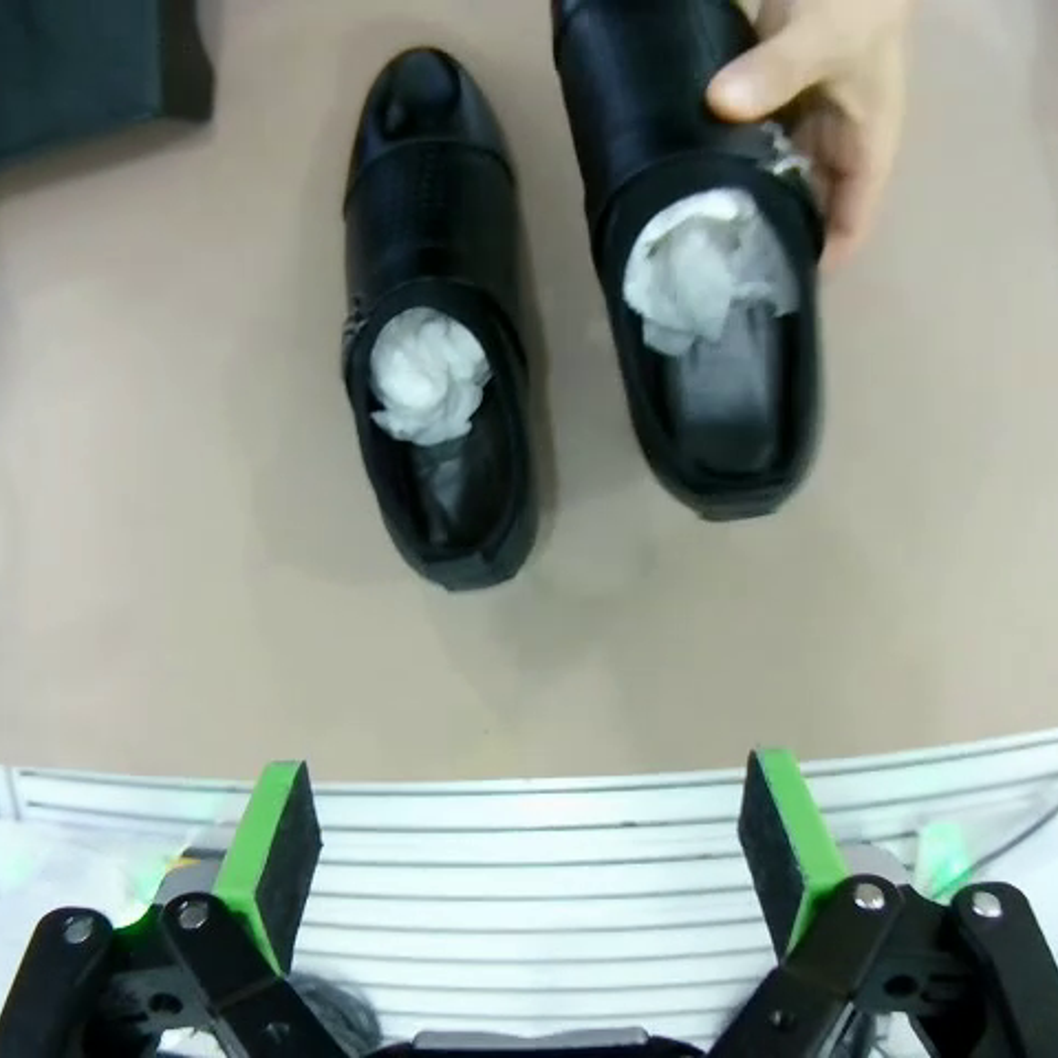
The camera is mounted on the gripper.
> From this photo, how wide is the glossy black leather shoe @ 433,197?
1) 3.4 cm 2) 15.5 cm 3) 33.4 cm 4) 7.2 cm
4
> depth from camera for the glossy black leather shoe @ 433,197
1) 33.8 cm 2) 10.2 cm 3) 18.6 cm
1
